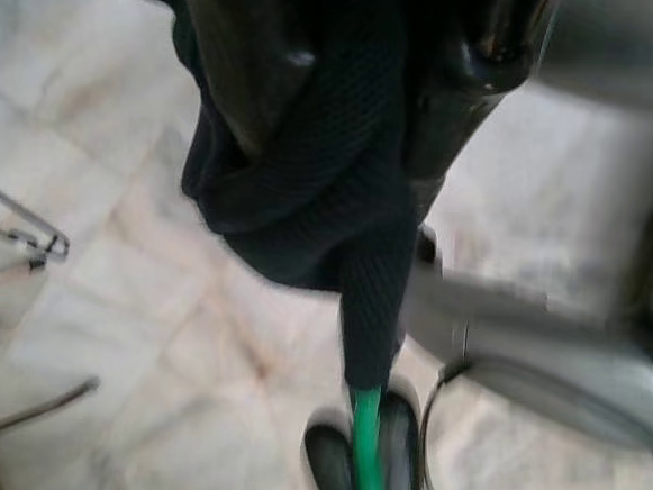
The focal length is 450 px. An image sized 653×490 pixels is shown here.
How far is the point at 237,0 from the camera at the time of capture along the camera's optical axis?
6.5 centimetres

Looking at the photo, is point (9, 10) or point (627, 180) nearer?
point (9, 10)

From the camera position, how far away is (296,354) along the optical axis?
1.040 m

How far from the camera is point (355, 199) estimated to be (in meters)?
0.064

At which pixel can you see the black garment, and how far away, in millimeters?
[328, 206], 65 millimeters

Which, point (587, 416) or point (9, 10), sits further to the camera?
point (9, 10)

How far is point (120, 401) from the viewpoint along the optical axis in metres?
1.031

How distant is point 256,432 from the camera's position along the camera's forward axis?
1.118m

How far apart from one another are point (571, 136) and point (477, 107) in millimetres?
996

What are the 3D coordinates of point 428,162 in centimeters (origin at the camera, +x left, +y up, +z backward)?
(-1.5, 1.2, -6.5)

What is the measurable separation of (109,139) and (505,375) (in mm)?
785

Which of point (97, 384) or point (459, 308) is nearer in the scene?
point (459, 308)

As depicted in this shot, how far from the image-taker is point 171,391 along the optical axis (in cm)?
103.7

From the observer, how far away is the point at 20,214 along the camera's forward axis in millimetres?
846

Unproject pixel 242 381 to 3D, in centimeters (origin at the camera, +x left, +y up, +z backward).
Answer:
(20.1, -32.4, -105.1)

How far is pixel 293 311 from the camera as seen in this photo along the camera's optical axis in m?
0.995

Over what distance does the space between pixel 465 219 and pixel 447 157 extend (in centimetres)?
93.2

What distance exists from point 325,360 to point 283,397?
14.5cm
